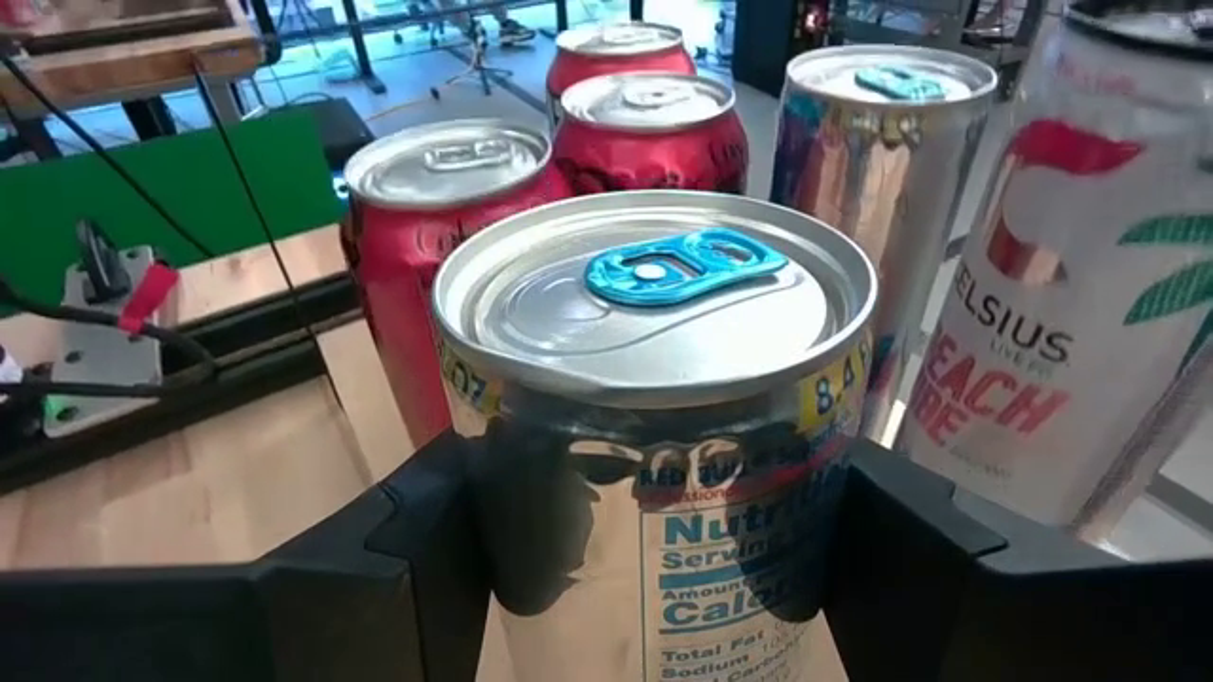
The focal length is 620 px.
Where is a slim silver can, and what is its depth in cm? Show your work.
Pixel: (654, 313)
Edge pixels: (463, 436), (851, 436)
Size in pixels = 851 − 463 = 388 px
Actual size ≈ 4.6 cm
Distance from the camera = focal length × actual size / size in pixels = 620 × 4.6 / 388 = 7.4 cm
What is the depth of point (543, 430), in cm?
6.4
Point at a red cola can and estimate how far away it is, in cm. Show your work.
Pixel: (633, 46)
Edge pixels: (547, 84), (679, 32)
Size in pixels = √((679 − 547)² + (84 − 32)²) = 142 px
Actual size ≈ 6.0 cm
Distance from the camera = focal length × actual size / size in pixels = 620 × 6.0 / 142 = 26.2 cm
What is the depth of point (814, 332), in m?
0.070
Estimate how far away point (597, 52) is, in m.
0.239
